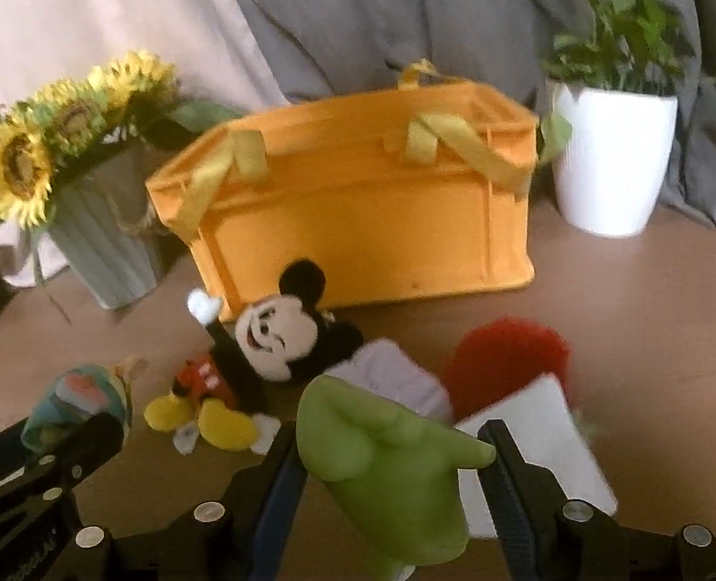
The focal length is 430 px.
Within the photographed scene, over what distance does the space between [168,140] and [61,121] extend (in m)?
0.183

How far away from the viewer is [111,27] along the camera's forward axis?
390 millimetres

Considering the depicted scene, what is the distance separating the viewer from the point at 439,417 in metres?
0.205

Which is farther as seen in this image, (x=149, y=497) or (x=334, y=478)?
(x=149, y=497)

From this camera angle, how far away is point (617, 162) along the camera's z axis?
1.058ft

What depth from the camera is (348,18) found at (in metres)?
0.396

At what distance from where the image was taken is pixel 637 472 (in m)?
0.184

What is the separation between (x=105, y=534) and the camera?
6.3cm

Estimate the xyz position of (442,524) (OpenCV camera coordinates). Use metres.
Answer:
(0.020, 0.059, 0.094)

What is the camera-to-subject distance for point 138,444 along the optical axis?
269 mm

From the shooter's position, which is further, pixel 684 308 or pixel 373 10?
pixel 373 10

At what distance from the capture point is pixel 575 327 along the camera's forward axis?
285 mm

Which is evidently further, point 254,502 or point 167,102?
point 167,102

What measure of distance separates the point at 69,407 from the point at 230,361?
0.132 meters

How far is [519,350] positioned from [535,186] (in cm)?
35.6

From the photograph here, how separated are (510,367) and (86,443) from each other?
0.192 m

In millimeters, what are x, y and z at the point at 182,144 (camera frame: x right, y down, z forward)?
(-217, -181, 471)

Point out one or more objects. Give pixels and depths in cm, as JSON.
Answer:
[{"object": "mouse plush toy", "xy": [261, 345], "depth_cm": 26.9}, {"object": "orange basket", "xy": [371, 208], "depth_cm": 29.6}, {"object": "green plant", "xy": [626, 45], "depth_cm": 27.9}]
